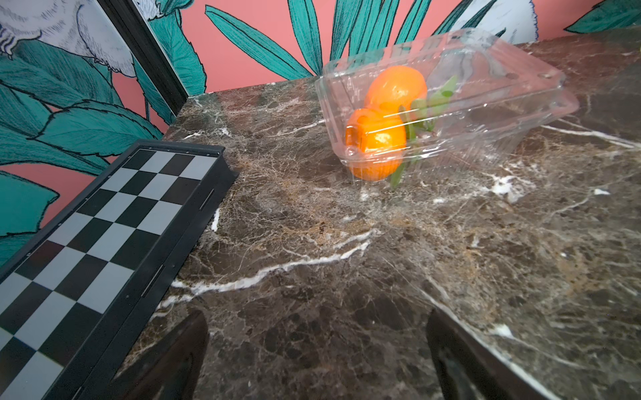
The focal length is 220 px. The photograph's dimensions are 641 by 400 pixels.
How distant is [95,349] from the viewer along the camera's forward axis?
0.466 feet

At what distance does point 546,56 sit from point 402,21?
7.58 inches

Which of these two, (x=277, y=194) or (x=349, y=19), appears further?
(x=349, y=19)

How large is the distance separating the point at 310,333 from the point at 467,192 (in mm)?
166

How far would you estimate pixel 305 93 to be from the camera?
0.33 m

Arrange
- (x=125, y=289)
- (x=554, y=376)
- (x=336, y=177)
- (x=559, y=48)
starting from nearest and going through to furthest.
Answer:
(x=554, y=376), (x=125, y=289), (x=336, y=177), (x=559, y=48)

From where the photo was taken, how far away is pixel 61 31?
10.98 inches

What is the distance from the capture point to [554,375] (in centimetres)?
11.9

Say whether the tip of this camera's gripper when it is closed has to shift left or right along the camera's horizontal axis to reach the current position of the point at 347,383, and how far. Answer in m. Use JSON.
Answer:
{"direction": "right", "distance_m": 0.019}

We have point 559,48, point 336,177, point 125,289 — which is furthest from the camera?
point 559,48

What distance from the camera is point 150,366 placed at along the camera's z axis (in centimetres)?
6.5

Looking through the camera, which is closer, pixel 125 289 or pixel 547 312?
pixel 547 312

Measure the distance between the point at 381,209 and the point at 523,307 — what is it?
10.7 cm

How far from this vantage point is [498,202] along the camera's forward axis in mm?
182

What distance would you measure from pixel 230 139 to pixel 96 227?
0.16 meters

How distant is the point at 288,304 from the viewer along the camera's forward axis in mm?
163

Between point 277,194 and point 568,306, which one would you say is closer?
point 568,306

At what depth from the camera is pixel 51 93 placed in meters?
0.26

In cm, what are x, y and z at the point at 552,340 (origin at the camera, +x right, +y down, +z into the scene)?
(13.5, 7.8, 12.7)

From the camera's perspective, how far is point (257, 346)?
0.15 metres

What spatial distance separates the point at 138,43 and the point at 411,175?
1.512 feet

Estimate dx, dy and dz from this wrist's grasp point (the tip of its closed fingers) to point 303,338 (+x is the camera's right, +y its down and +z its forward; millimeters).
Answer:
(-7, 39, 53)

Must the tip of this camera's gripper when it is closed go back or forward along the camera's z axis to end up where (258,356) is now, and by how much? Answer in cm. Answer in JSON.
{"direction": "forward", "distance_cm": 5.1}

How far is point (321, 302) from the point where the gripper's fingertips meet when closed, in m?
0.07

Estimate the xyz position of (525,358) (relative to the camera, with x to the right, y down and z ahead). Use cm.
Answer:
(11.7, 8.6, 12.5)

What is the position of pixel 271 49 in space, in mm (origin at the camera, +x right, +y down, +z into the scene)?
(-74, -233, 388)

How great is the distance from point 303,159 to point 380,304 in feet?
0.51
